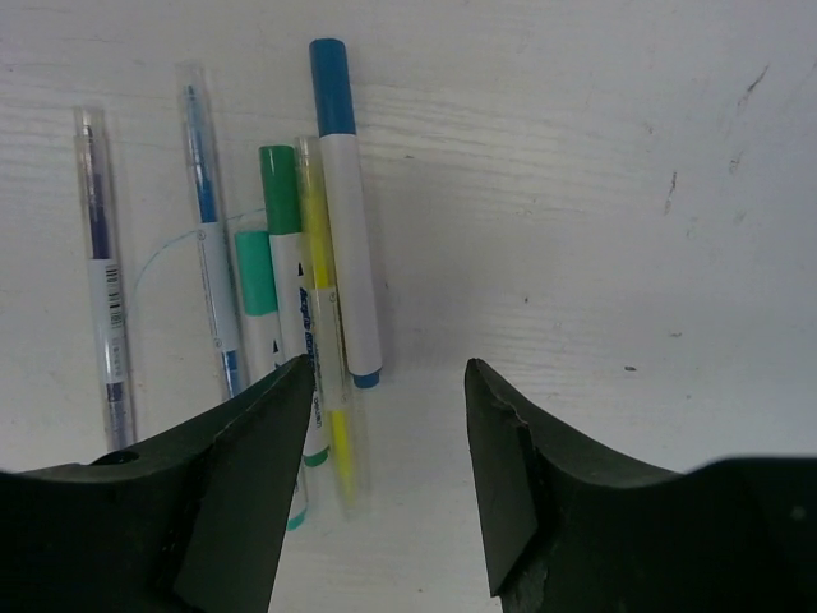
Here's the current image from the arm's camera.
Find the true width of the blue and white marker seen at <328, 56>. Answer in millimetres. roughly 12 mm
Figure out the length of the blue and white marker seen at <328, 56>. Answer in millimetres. roughly 123 mm
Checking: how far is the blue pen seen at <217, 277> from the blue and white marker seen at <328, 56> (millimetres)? roughly 87 mm
